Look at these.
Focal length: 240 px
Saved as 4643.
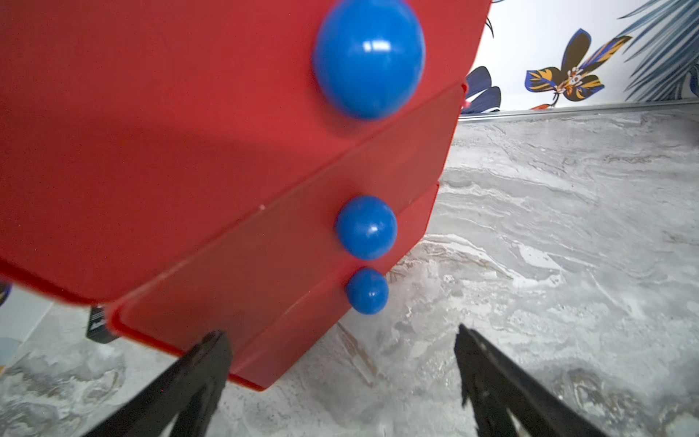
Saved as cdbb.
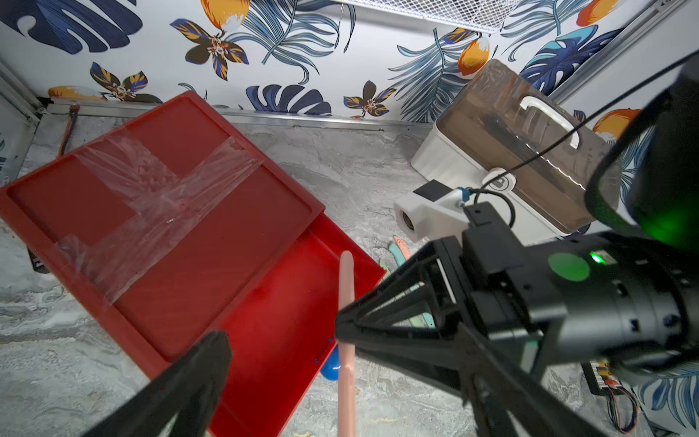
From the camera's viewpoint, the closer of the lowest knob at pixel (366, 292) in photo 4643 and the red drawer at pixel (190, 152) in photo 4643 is the red drawer.
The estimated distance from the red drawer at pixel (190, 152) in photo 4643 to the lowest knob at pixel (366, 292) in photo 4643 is 13.5 centimetres.
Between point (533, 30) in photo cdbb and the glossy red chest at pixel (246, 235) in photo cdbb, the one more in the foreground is the glossy red chest at pixel (246, 235) in photo cdbb.
